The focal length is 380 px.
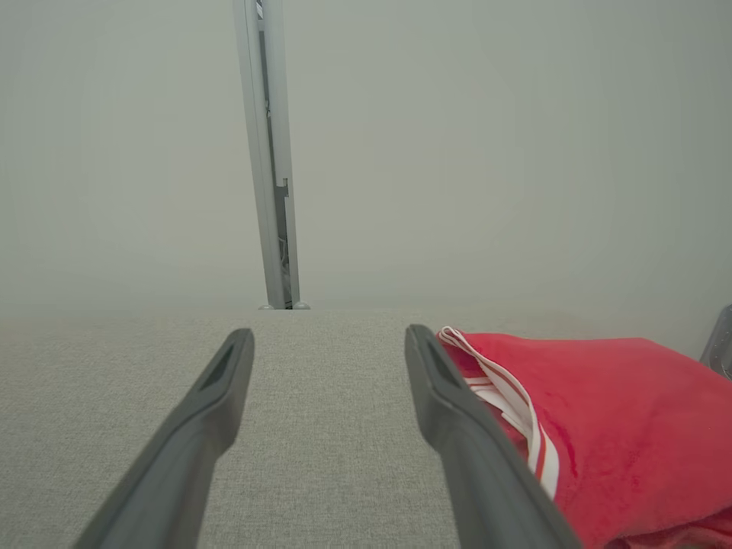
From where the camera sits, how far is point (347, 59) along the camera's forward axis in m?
0.664

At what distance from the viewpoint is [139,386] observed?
0.323 meters

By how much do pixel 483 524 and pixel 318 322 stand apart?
410 millimetres

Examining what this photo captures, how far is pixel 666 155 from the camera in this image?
75.2 cm

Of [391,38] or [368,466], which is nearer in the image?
[368,466]

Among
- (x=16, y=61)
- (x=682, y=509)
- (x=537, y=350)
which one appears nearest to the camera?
(x=682, y=509)

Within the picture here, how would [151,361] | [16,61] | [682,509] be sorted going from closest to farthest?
1. [682,509]
2. [151,361]
3. [16,61]

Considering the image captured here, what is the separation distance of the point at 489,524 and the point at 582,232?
84.6 centimetres

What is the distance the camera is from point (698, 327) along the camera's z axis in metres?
0.880

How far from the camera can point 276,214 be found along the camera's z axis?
29.93 inches

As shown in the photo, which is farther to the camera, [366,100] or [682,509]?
[366,100]

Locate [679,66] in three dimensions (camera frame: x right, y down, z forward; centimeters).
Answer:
(53.2, -35.3, 70.2)

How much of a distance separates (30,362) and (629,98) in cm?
97.7

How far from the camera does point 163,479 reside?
0.186ft

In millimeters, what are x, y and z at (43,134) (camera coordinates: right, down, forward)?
(-602, -265, 652)

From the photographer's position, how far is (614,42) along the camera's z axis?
683 millimetres

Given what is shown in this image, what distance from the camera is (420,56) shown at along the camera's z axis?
670 millimetres

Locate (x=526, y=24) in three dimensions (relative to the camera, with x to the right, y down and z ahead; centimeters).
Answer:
(25.9, -40.7, 66.6)

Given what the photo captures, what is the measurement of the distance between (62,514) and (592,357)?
1.271ft

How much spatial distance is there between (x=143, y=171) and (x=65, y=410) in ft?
1.757

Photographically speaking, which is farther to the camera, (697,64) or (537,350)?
(697,64)

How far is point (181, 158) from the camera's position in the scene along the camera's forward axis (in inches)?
27.17

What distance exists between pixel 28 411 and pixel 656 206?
101.6cm
